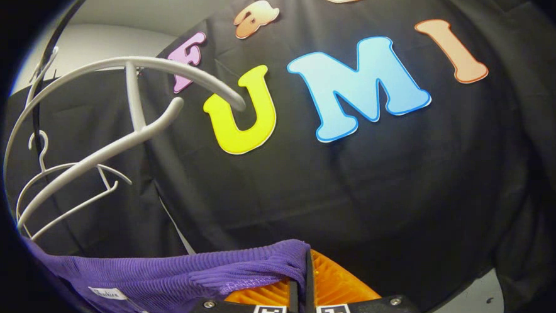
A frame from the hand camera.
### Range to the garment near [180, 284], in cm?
10.5 cm.

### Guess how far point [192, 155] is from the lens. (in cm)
75.3 cm.

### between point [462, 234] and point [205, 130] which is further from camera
Point [205, 130].

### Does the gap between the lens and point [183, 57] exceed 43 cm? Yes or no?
Yes.

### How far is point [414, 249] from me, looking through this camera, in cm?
41.8 cm.

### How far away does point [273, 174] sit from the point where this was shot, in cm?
57.6 cm.

